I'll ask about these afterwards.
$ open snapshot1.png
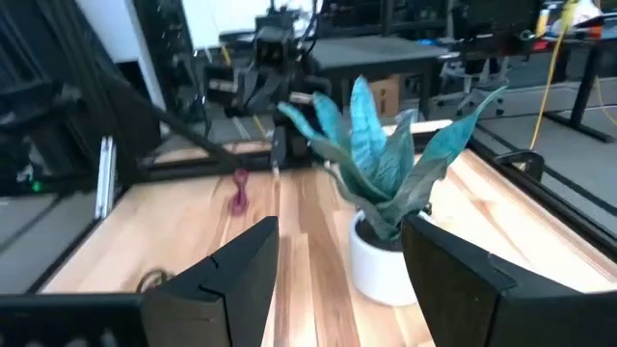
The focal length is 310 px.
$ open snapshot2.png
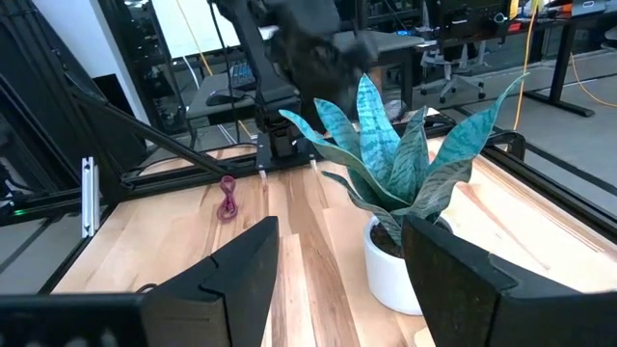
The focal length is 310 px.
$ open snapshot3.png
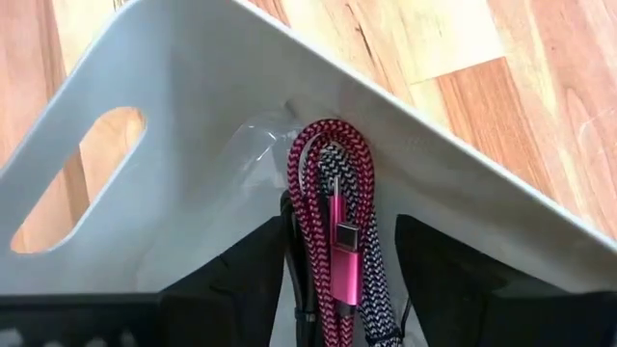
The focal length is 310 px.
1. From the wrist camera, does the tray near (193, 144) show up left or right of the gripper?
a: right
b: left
b
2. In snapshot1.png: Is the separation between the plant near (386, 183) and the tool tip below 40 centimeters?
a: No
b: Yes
b
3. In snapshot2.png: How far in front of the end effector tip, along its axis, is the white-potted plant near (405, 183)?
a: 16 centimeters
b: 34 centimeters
a
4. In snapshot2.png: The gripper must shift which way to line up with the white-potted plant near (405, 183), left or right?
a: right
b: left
a
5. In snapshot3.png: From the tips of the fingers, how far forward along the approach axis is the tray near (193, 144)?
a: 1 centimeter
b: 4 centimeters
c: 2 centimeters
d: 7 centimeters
d
